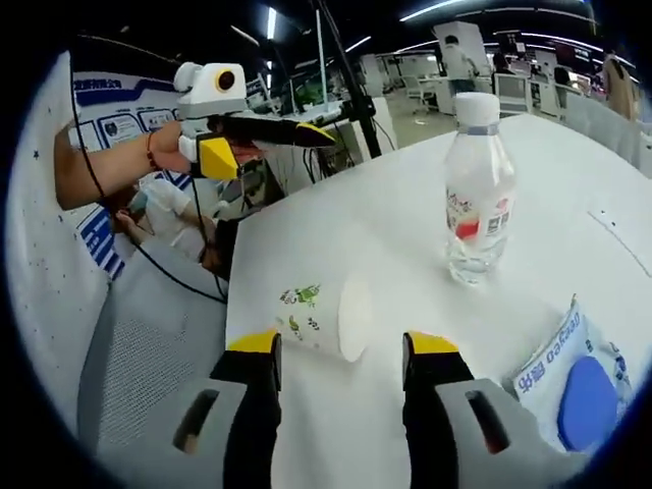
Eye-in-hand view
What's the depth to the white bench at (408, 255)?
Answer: 9.8 inches.
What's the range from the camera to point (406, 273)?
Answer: 9.0 inches.
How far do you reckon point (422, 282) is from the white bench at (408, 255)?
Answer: 1.8 inches.
